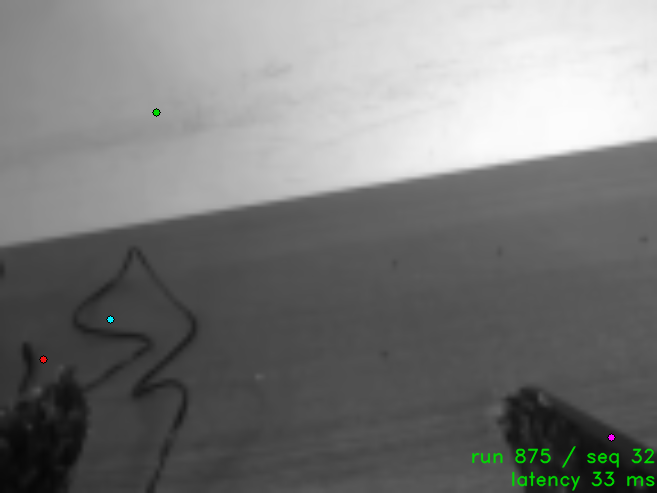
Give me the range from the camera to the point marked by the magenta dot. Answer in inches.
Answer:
2.9
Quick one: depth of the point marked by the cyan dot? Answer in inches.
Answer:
17.3
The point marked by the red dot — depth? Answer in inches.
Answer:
15.6
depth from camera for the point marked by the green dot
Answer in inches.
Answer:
22.6
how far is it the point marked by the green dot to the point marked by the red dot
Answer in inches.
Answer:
13.1
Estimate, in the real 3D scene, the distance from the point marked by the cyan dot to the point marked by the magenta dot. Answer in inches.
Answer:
17.9
